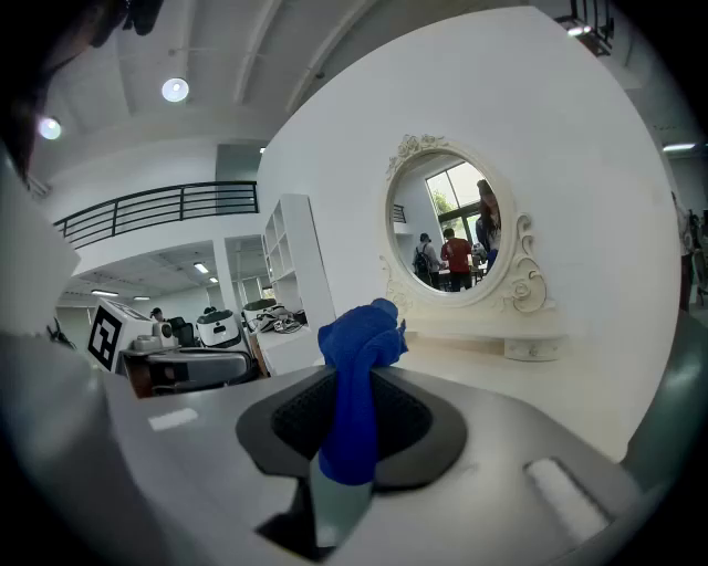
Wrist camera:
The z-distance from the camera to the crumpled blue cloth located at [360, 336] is 11.2 centimeters.
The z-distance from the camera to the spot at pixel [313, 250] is 135.1 centimeters.
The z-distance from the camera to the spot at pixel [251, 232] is 290.2 centimeters.
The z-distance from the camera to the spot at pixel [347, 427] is 8.7 centimeters.
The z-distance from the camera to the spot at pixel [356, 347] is 10.7 centimeters.
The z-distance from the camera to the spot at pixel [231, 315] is 202.1 centimeters.
